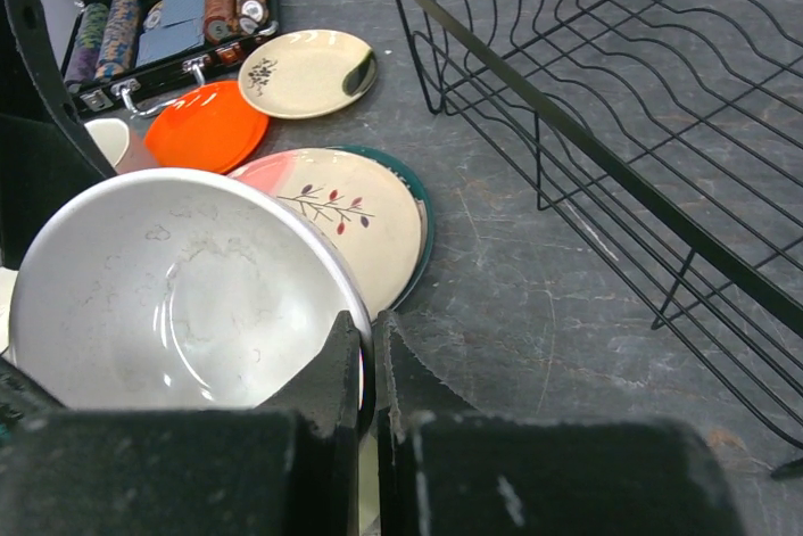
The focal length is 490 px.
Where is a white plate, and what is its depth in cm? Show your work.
Position in the image: (295, 69)
Endpoints: (239, 84), (358, 67)
Apparent span = √((358 - 239)² + (84 - 67)²) = 120 px
Actual span ≈ 13.2 cm
Distance = focal length · actual span / apparent span = 490 · 13.2 / 120 = 53.9 cm
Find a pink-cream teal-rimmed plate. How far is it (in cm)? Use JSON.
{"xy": [348, 195], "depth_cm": 42.9}
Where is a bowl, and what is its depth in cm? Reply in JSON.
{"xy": [184, 288], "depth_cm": 17.0}
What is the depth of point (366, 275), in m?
0.378
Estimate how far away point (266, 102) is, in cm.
52.3
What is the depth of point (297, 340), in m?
0.169
